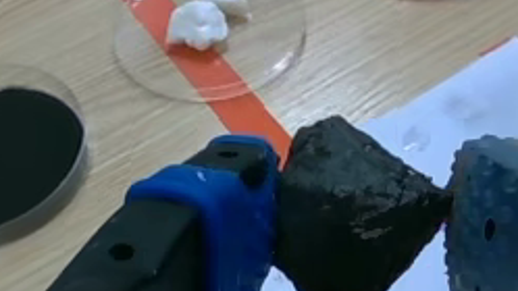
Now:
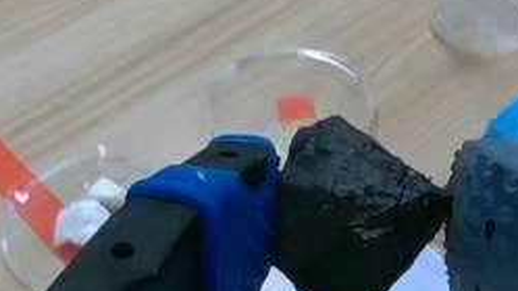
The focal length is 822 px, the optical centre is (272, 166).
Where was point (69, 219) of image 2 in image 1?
[184, 16]
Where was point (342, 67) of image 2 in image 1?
out of view
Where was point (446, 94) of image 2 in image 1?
out of view
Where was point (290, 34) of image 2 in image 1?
out of view
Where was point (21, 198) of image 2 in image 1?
out of view
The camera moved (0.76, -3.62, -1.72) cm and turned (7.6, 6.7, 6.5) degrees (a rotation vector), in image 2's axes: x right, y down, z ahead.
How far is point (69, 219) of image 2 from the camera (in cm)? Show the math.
In image 1: (184, 16)
Lens distortion: small
Without the rotation = (184, 16) rotated by (-7.6, -6.7, -6.5) degrees = (77, 141)
Shift in y = 141 - 219 = -78 px
Pixels from centre = 141 - 166 = -25 px
Depth = (focal length × move down - pixels from centre × move ahead) / shift = (822 × (-3.62) - (-25) × (-1.72)) / (-78) = (-2975.64 - 43) / (-78) = -3018.64 / (-78) = 38.7 cm
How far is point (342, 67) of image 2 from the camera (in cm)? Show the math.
In image 1: out of view, so can't triangulate
Depth by eye ≈ 48.2 cm
